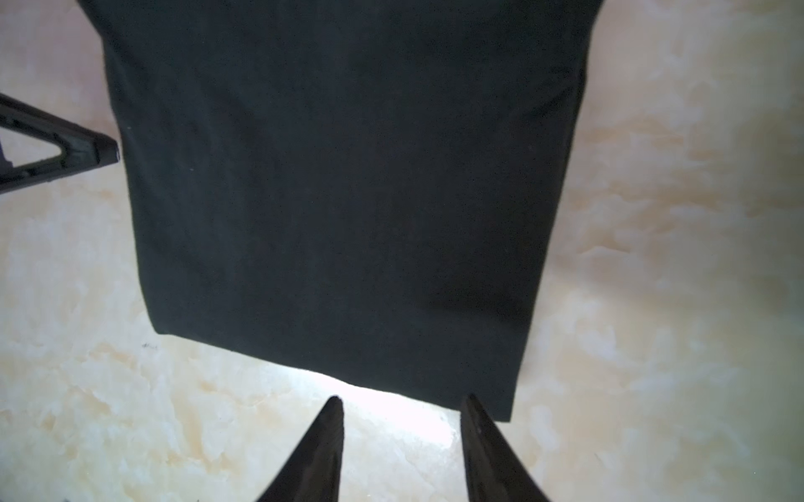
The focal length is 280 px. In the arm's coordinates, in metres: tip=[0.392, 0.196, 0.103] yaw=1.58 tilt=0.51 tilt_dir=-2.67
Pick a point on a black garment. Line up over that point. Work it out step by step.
Black garment: at (347, 140)
Going straight down, the gripper lands at: (431, 331)
Gap right in the image ≈ -0.043 m
Gap up in the image ≈ 0.109 m
Image right, in the arm's axes = (cos(yaw), sin(yaw)) = (cos(1.58), sin(1.58)) = (-0.009, 1.000)
Image up, in the arm's axes = (-sin(yaw), cos(yaw)) = (-1.000, -0.009)
Move = gap right × image right + gap up × image up = -0.043 × (-0.009, 1.000) + 0.109 × (-1.000, -0.009) = (-0.109, -0.044) m
New position = tip + move = (0.392, 0.196) + (-0.109, -0.044) = (0.283, 0.152) m
Length of the move = √((-0.109)² + (-0.044)²) = 0.118 m
Lined up already (within 0.02 m)? 0.118 ≥ 0.02, so no
